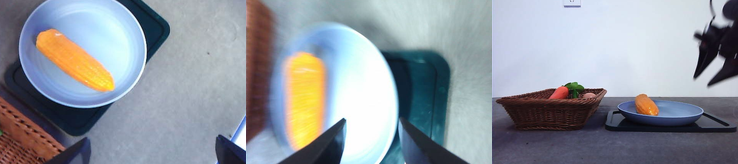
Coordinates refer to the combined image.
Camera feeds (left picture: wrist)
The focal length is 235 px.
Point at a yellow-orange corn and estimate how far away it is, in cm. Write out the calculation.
Location: (75, 60)
Edges: (39, 33), (111, 90)
Apparent size = sqrt((111 - 39)**2 + (90 - 33)**2) = 92 px
Real size ~ 14.3 cm
Depth = focal length * real size / apparent size = 235 * 14.3 / 92 = 36.5 cm
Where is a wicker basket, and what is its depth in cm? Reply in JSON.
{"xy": [10, 138], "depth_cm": 35.8}
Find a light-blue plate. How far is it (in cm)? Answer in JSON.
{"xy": [114, 24], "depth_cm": 43.9}
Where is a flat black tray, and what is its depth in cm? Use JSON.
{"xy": [155, 24], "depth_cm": 45.7}
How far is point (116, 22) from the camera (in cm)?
43.9
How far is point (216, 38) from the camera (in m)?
0.479
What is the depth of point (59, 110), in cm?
38.7
